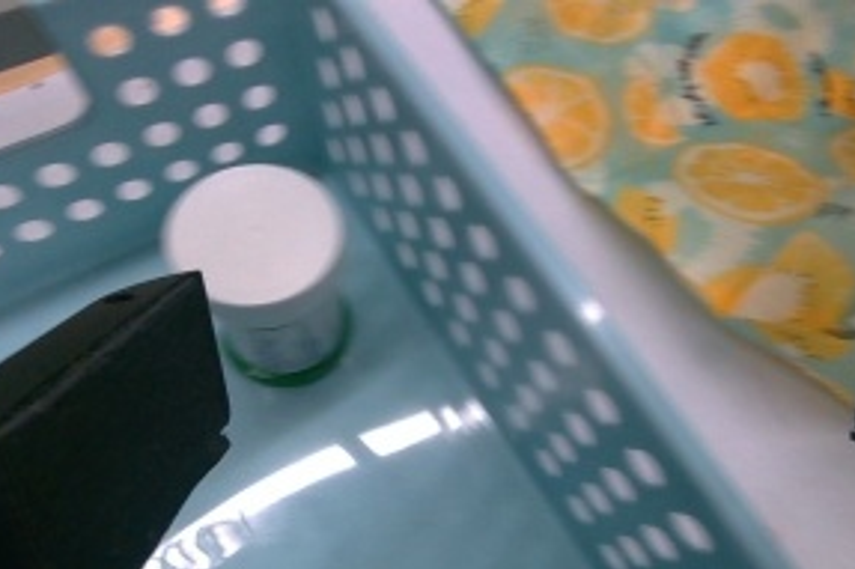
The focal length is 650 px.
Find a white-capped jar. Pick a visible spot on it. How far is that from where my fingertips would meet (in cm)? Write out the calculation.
Where the fingertips would meet: at (525, 329), depth ≈ 10.8 cm
White-capped jar: at (254, 221), depth ≈ 15.5 cm
Ahead = object depth - fingertip depth = 15.5 - 10.8 = 4.7 cm
Right of the fingertips ≈ -6.3 cm
Down from the fingertips ≈ -2.8 cm
Total distance = √(ahead² + right² + down²) = √(4.7² + (-6.3)² + (-2.8)²) = 8.3 cm
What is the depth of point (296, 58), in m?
0.186
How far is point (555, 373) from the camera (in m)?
0.145
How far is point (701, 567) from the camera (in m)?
0.129
